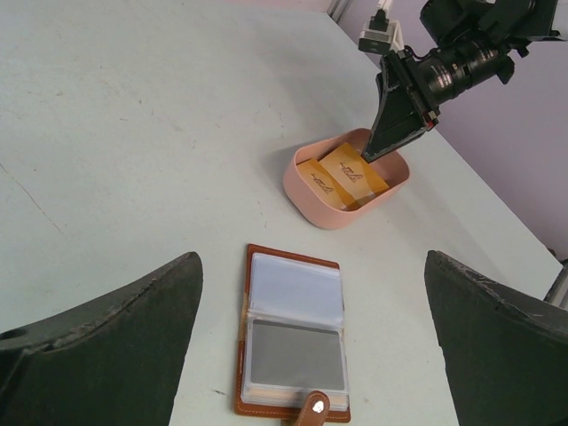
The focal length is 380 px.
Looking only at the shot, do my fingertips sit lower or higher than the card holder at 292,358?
higher

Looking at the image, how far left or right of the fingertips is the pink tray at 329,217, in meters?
right 0.017 meters

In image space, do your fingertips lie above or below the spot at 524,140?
below

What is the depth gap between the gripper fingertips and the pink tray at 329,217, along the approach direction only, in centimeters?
19.3 centimeters

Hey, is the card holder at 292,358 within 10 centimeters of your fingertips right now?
no

